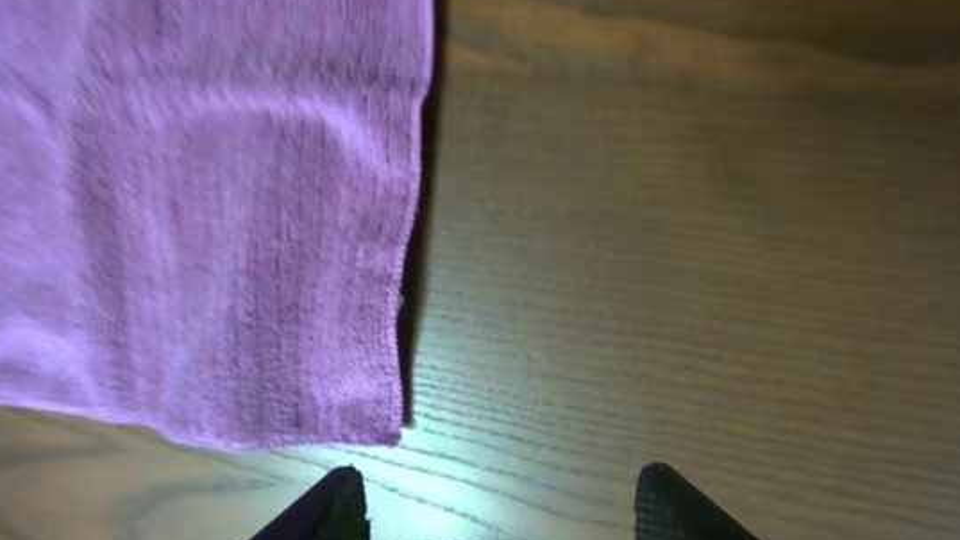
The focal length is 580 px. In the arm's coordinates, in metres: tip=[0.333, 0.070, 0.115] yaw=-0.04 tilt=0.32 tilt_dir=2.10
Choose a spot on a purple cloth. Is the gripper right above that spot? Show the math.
Purple cloth: pixel (174, 117)
Where the gripper would land: (553, 335)
Error right in the picture ≈ -0.154 m
Error up in the picture ≈ 0.082 m
Picture right, in the arm's axes = (cos(yaw), sin(yaw)) = (cos(-0.04), sin(-0.04)) = (0.999, -0.040)
Picture up, in the arm's axes = (-sin(yaw), cos(yaw)) = (0.040, 0.999)
Move = error right × picture right + error up × picture up = -0.154 × (0.999, -0.040) + 0.082 × (0.040, 0.999) = (-0.151, 0.088) m
New position = tip + move = (0.333, 0.070) + (-0.151, 0.088) = (0.182, 0.158) m
Length of the move = √((-0.151)² + 0.088²) = 0.175 m
Lined up (within 0.02 m)? 0.175 ≥ 0.02, so no
